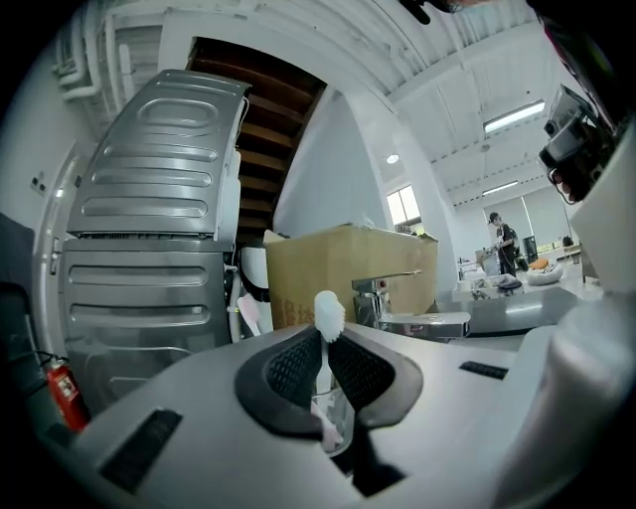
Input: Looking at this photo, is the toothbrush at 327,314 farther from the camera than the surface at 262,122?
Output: No.
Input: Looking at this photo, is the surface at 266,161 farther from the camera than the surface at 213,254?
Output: Yes.
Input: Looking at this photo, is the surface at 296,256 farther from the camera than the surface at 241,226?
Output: No.
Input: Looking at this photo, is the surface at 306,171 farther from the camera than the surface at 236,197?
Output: Yes.
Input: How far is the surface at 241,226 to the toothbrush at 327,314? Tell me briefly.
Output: They're about 213.7cm apart.
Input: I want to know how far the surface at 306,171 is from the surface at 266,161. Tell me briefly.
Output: roughly 48.5cm
